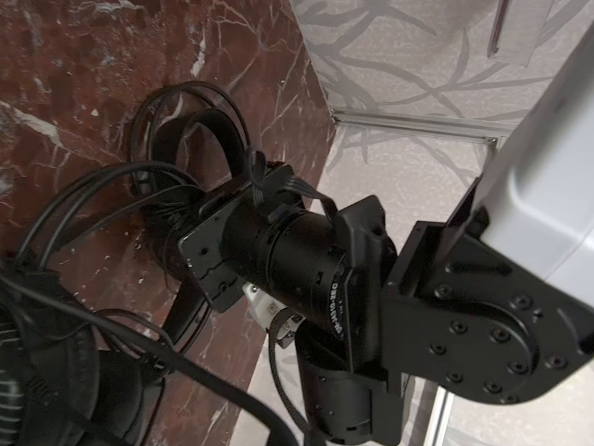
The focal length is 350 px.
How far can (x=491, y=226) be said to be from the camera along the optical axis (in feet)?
0.394

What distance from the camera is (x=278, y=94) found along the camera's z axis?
63.4cm

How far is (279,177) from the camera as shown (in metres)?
0.244

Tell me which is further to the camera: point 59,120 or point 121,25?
point 121,25

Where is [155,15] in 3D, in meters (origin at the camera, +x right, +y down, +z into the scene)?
(-0.153, -0.207, 0.386)

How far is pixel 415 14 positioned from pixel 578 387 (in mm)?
687

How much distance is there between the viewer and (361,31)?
0.714 metres

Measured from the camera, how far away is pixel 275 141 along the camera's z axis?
0.656 meters

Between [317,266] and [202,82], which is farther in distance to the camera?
[202,82]

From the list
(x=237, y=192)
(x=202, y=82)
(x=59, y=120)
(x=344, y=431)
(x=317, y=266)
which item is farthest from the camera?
(x=202, y=82)

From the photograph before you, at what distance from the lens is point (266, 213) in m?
0.211

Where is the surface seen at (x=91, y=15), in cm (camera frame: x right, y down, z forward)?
(-18.8, -17.6, 32.7)

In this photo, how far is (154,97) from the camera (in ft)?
1.304

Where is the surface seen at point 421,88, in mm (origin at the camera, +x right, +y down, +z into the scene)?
(273, -274, 791)

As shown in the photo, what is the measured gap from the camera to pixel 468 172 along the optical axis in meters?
0.812

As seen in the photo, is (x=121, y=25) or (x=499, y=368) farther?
(x=121, y=25)

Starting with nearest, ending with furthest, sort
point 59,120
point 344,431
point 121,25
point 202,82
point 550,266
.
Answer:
point 550,266 → point 344,431 → point 59,120 → point 121,25 → point 202,82

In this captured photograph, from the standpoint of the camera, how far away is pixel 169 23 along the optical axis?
403mm

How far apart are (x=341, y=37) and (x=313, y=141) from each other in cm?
20.3

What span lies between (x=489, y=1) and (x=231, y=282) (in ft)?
1.984

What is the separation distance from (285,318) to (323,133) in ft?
2.200

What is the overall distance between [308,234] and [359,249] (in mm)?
37

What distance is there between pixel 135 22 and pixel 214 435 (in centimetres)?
66.4
